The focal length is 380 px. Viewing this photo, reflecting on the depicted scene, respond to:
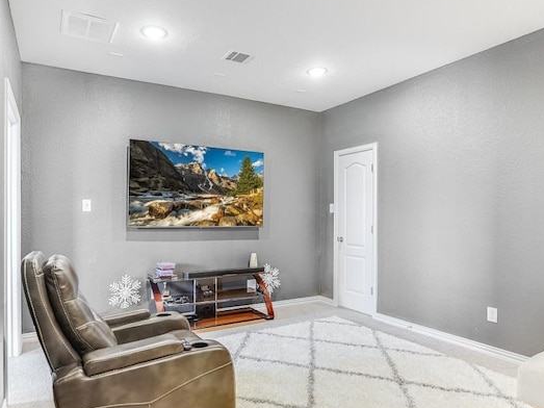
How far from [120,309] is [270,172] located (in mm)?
2461

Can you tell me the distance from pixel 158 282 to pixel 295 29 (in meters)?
2.74

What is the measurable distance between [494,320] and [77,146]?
13.9ft

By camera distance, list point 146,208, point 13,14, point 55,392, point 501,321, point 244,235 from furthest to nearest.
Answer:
point 244,235 → point 146,208 → point 501,321 → point 13,14 → point 55,392

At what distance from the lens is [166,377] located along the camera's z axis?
1.70 m

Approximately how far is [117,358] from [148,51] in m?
2.74

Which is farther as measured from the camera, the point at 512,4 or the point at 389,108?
the point at 389,108

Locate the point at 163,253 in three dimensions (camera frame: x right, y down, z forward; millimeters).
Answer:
(-1218, 557, 4219)

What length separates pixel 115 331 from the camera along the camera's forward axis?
88.9 inches

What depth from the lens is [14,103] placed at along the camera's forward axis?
113 inches

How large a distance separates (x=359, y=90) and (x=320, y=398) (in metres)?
3.41

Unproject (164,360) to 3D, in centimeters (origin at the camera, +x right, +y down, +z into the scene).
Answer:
(-50, 72, 172)

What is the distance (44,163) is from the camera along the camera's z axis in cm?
366

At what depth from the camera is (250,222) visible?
4768mm

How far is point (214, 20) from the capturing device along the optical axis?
2917 millimetres

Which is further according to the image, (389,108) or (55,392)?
(389,108)

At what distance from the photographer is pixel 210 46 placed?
3.35 m

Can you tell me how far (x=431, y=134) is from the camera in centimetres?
398

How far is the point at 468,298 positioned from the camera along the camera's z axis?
3.56 metres

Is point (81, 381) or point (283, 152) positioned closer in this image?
point (81, 381)

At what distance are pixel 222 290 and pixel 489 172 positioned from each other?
9.98 feet

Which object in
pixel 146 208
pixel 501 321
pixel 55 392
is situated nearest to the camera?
pixel 55 392

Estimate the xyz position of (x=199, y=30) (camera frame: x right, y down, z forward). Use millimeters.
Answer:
(-583, -1375, 3066)
